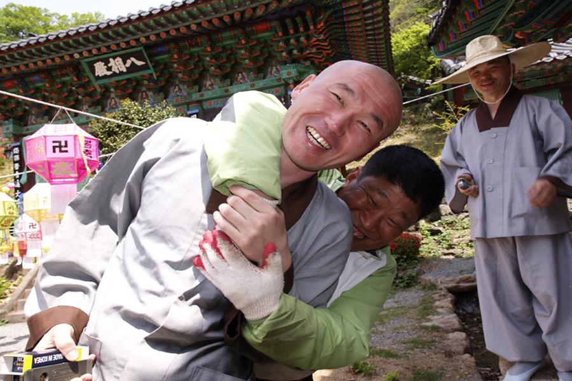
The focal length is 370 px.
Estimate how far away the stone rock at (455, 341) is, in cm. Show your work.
Edge pixels: (443, 347), (470, 347)
Real size ≈ 24.1 cm
Size in pixels = 470 - 443 = 27 px
Distance from the camera = focal length × real size / size in pixels = 370 × 24.1 / 27 = 330.3 cm
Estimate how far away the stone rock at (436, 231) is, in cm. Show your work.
Edge pixels: (427, 229), (443, 229)
Real size ≈ 34.9 cm
Size in pixels = 443 - 427 = 16 px
Distance from the camera = focal length × real size / size in pixels = 370 × 34.9 / 16 = 807.1 cm
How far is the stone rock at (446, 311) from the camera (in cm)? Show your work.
Edge pixels: (435, 310), (454, 311)
Real size ≈ 21.9 cm
Size in pixels = √((454 - 435)² + (311 - 310)²) = 19 px
Distance from the camera = focal length × real size / size in pixels = 370 × 21.9 / 19 = 426.5 cm
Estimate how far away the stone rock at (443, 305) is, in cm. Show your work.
Edge pixels: (433, 304), (454, 307)
Real size ≈ 26.4 cm
Size in pixels = √((454 - 433)² + (307 - 304)²) = 21 px
Distance from the camera = focal length × real size / size in pixels = 370 × 26.4 / 21 = 465.1 cm
